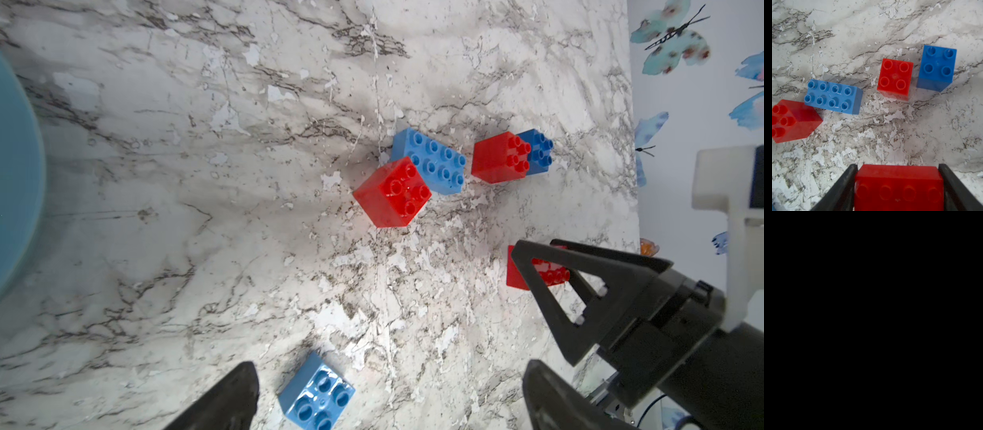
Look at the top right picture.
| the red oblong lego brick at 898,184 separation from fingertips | 3.0 cm. |
